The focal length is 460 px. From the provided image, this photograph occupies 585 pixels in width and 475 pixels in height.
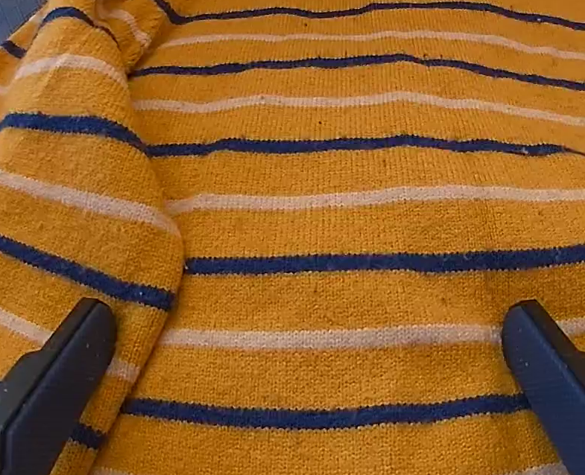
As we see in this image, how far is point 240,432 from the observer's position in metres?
0.099

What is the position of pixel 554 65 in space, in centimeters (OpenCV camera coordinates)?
(10.8, -6.8, 15.6)

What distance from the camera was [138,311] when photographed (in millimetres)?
109

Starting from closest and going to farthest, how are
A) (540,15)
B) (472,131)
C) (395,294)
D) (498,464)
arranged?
(498,464) → (395,294) → (472,131) → (540,15)

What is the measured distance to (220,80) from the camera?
0.523 feet

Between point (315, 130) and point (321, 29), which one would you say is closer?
point (315, 130)

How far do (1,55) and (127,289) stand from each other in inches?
5.40

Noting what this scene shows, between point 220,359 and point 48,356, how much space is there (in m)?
0.041

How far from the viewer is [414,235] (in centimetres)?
11.7

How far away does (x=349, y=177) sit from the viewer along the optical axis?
0.130m

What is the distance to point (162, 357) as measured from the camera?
109 millimetres

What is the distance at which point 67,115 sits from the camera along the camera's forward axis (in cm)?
12.1

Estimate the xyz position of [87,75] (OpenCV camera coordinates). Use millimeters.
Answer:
(-63, -47, 123)

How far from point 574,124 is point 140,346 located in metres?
0.157

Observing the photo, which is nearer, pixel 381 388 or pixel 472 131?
pixel 381 388

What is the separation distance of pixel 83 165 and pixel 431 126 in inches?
4.18

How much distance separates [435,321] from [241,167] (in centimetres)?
7.2

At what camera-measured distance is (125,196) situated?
115 mm

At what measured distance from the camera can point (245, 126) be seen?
14.5 centimetres

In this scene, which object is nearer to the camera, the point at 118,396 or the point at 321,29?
the point at 118,396

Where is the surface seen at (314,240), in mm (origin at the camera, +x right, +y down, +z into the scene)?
(6, 1, 121)

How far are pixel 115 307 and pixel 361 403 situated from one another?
63 millimetres

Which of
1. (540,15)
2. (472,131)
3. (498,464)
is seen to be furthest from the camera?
(540,15)
